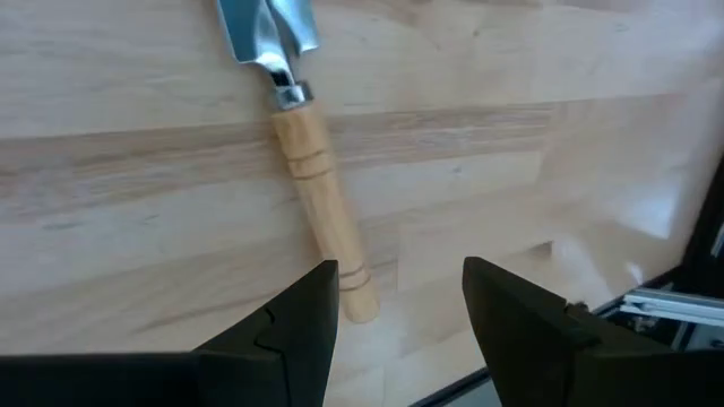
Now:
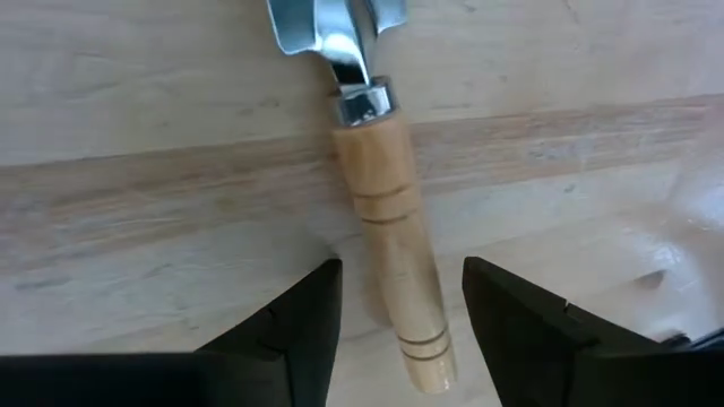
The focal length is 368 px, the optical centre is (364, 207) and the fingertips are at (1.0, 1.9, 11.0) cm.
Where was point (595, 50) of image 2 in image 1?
[455, 67]
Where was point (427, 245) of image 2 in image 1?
[345, 202]
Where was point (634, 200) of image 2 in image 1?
[510, 181]
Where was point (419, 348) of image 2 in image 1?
[345, 280]
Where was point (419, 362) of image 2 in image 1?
[345, 292]
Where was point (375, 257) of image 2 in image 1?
[306, 206]
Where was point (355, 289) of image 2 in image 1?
[296, 244]
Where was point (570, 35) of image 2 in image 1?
[435, 57]
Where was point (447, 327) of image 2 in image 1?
[364, 260]
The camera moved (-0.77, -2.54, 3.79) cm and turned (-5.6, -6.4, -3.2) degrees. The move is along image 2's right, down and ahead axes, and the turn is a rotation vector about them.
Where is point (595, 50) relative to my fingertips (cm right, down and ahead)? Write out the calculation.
Same point in image 1: (455, 67)
Lens distortion: small
Without the rotation = (455, 67) rotated by (5.6, 6.4, 3.2) degrees = (515, 25)
Disparity in x = 515 - 595 = -80 px
Pixels from centre = 515 - 364 = 151 px
Depth = (focal length * move right - pixels from centre * move ahead) / disparity = (368 * (-0.77) - 151 * 3.79) / (-80) = (-283.36 - 572.29) / (-80) = -855.65 / (-80) = 10.7 cm
Right of the camera = (x - centre x) * depth / focal length = (595 - 364) * 10.7 / 368 = 6.7 cm
Down from the camera = (y - centre y) * depth / focal length = (50 - 207) * 10.7 / 368 = -4.6 cm
From the fingertips = (right, down, depth) - fingertips = (6.7, -4.6, 10.7) - (1.0, 1.9, 11.0) = (5.7, -6.5, -0.3) cm
Between the fingers? no
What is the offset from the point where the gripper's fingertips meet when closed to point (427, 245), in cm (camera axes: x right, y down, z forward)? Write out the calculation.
Same point in image 1: (345, 202)
Lens distortion: small
Without the rotation = (345, 202) rotated by (5.6, 6.4, 3.2) degrees = (387, 166)
Disparity in y = 166 - 245 = -79 px
Pixels from centre = 166 - 207 = -41 px
Depth = (focal length * move down - pixels from centre * move ahead) / disparity = (368 * (-2.54) - (-41) * 3.79) / (-79) = (-934.72 - (-155.39)) / (-79) = -779.33 / (-79) = 9.9 cm
Right of the camera = (x - centre x) * depth / focal length = (427 - 364) * 9.9 / 368 = 1.7 cm
Down from the camera = (y - centre y) * depth / focal length = (245 - 207) * 9.9 / 368 = 1.0 cm
From the fingertips = (right, down, depth) - fingertips = (1.7, 1.0, 9.9) - (1.0, 1.9, 11.0) = (0.7, -0.9, -1.1) cm
Between the fingers? maybe
